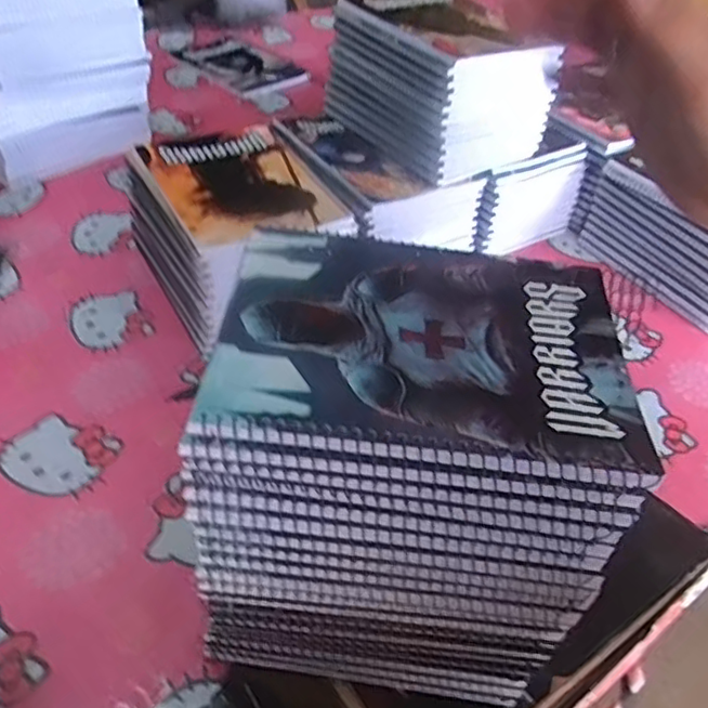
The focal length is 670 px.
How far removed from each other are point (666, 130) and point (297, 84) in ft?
3.001

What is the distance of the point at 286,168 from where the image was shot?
673mm

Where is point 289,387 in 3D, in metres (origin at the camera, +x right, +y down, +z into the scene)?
(-0.028, 0.015, 0.296)

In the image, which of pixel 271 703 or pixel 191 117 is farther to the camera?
pixel 191 117

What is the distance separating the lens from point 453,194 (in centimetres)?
70.2

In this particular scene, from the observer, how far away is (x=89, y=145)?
860 mm

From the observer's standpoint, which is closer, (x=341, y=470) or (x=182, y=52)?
(x=341, y=470)

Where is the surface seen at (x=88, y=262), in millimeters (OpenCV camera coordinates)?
(-288, -99, 731)

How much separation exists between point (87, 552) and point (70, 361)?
205 mm

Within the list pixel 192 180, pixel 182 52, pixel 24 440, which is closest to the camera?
pixel 24 440

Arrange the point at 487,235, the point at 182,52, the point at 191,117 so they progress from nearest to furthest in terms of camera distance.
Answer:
1. the point at 487,235
2. the point at 191,117
3. the point at 182,52

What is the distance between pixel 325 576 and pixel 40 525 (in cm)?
26.7

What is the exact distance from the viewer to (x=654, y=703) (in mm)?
1369

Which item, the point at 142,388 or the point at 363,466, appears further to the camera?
the point at 142,388

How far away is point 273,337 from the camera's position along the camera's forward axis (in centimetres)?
32.1

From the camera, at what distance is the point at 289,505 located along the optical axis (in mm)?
307

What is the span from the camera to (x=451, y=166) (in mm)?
670

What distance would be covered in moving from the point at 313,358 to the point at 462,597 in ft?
0.472

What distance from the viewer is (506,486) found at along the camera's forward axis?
0.283 meters

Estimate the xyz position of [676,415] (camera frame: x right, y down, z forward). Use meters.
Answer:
(0.306, 0.058, 0.641)

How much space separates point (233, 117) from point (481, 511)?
2.880ft

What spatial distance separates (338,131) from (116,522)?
1.588 ft

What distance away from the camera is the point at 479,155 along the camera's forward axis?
2.346 feet
